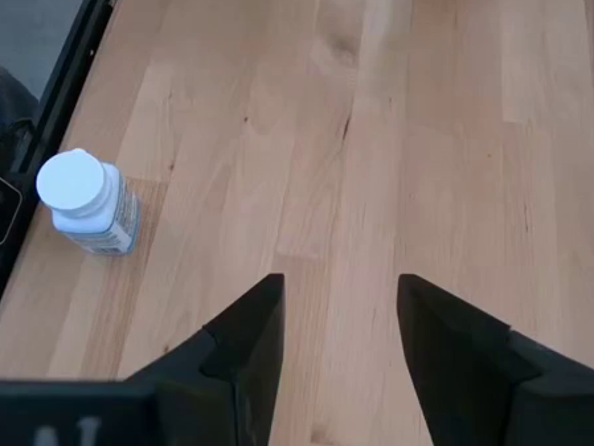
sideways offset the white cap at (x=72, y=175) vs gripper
About 14.9 centimeters left.
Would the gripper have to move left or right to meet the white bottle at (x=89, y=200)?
Left!
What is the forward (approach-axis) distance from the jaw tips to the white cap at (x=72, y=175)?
About 15.9 centimeters.
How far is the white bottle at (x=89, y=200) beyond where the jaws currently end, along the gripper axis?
15.1 centimeters ahead.
